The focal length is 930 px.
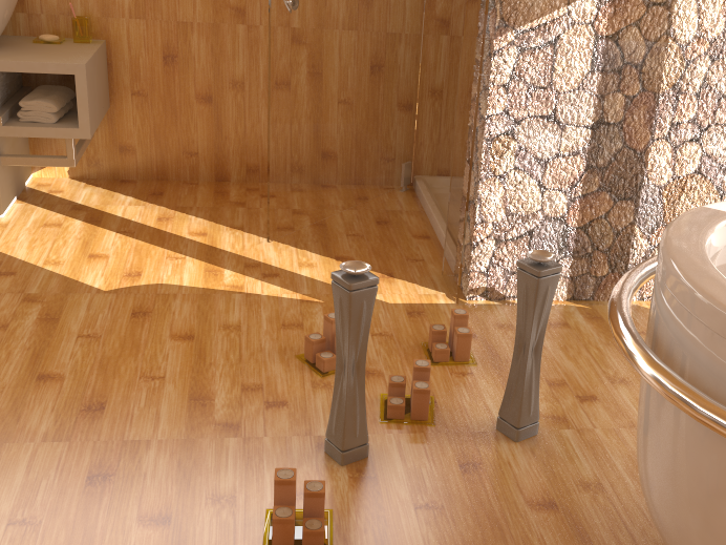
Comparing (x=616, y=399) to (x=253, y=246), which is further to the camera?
(x=253, y=246)

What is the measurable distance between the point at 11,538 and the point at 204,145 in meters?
2.36

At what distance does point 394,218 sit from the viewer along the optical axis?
373cm

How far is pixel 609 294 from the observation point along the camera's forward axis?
3.04m

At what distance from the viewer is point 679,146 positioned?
2862mm

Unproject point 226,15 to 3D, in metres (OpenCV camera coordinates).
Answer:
(-0.54, -1.02, 3.79)

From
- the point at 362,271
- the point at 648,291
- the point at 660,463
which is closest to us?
the point at 660,463

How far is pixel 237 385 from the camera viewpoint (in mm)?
2458

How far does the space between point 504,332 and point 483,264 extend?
0.82ft

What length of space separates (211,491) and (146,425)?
319mm

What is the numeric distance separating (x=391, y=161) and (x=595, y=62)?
132 cm

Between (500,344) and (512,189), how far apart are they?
49 cm

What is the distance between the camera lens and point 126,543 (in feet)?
6.12

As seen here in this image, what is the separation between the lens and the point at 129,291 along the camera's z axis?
9.74 ft

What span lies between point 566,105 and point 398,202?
1.26m

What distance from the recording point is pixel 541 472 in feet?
7.05

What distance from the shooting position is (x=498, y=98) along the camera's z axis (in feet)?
9.00

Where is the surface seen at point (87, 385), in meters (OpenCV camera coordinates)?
(-0.70, 0.29, 2.42)

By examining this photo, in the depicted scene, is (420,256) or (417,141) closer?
(420,256)

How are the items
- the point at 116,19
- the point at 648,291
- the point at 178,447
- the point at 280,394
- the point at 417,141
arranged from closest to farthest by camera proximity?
the point at 178,447
the point at 280,394
the point at 648,291
the point at 116,19
the point at 417,141

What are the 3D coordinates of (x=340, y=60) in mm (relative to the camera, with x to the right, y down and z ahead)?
(-80, -771, 3430)

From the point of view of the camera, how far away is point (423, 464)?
2.16 m

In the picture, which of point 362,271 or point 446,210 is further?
point 446,210
